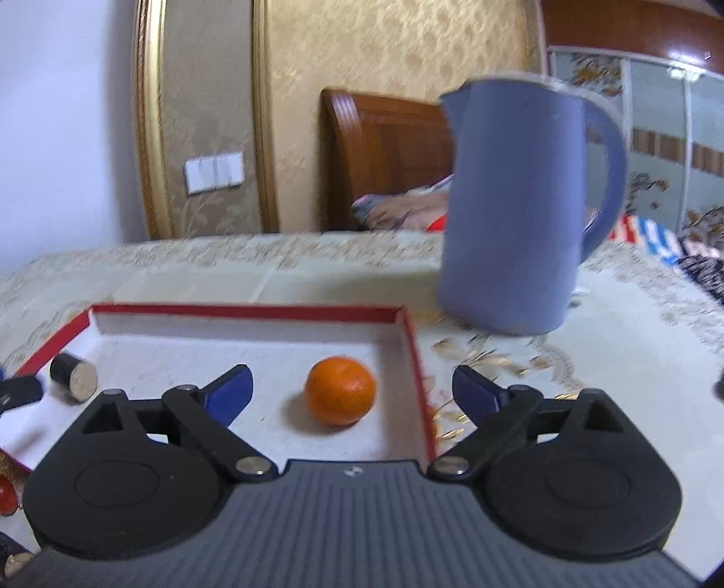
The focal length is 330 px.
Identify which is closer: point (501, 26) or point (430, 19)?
point (430, 19)

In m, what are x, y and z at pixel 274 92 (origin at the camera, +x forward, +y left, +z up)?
(0.955, 0.253, 0.634)

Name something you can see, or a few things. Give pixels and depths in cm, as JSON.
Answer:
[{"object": "orange", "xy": [340, 396], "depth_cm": 18.7}]

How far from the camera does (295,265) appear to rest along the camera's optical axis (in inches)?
17.57

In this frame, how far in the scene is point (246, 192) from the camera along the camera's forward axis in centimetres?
97.2

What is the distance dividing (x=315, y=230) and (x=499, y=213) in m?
1.00

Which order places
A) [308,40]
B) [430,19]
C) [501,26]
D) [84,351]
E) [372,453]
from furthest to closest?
1. [501,26]
2. [430,19]
3. [308,40]
4. [84,351]
5. [372,453]

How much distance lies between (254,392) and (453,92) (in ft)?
1.01

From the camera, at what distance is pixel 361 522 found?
0.04 m

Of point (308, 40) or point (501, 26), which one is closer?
point (308, 40)

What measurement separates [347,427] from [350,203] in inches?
39.30

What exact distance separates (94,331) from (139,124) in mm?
682

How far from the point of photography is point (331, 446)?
18.6 cm

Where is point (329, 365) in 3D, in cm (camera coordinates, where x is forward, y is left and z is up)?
(19.9, 1.4, -4.8)

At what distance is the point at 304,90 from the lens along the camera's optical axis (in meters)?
1.02

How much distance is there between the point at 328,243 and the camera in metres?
0.52

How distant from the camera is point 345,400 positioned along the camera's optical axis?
0.612 ft

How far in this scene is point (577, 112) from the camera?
0.22 metres
